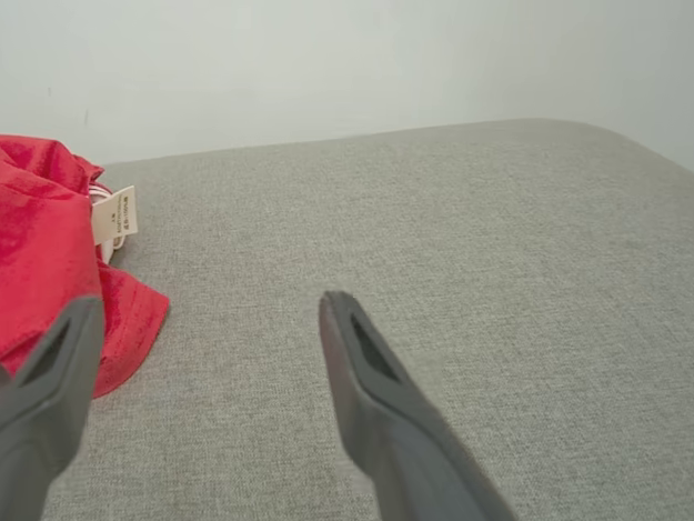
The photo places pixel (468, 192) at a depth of 37.5 cm.
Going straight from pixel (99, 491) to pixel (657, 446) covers 20.6 cm.
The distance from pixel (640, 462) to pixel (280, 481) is 12.9 cm.
